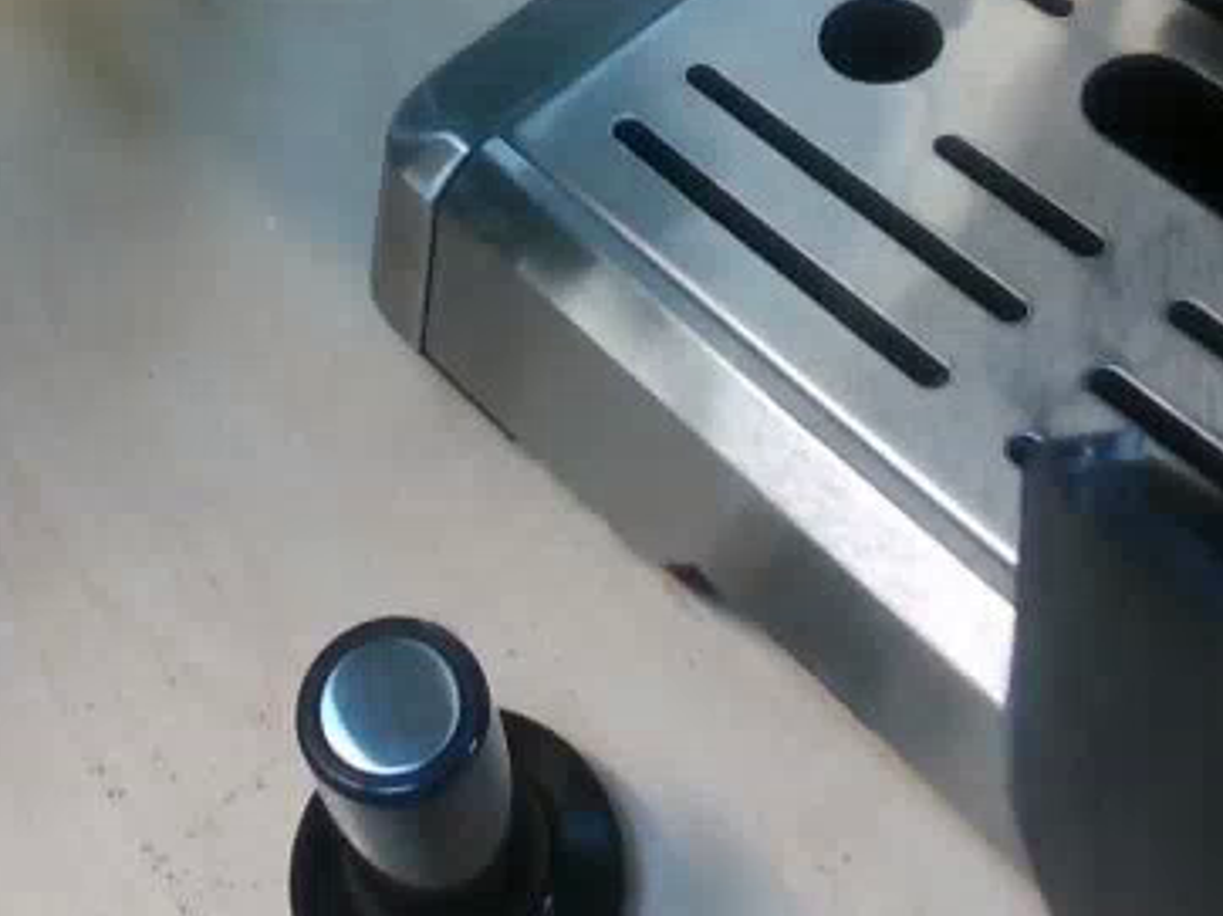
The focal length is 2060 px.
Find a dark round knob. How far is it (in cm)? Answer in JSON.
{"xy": [400, 728], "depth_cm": 25.5}
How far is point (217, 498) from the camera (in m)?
0.360
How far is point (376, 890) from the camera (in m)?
0.286
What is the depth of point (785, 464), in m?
0.286
